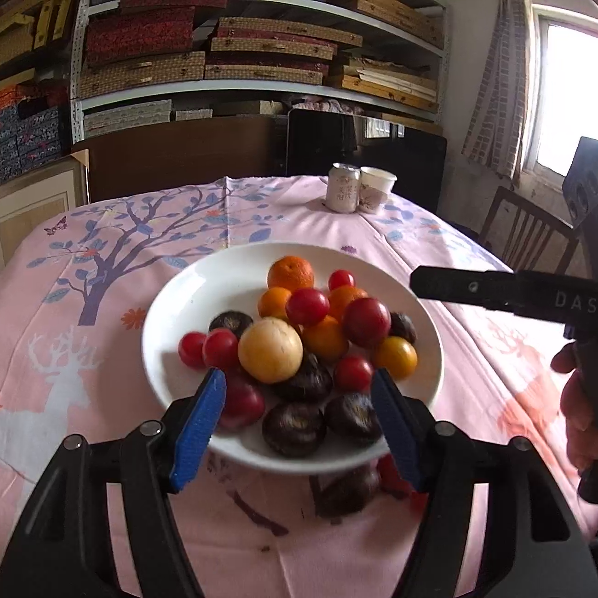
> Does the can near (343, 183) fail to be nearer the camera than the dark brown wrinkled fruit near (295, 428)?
Yes.
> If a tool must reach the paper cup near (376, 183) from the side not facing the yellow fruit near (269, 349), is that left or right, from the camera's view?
Right.
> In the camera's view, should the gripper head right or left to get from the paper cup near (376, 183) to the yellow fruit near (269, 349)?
Left.
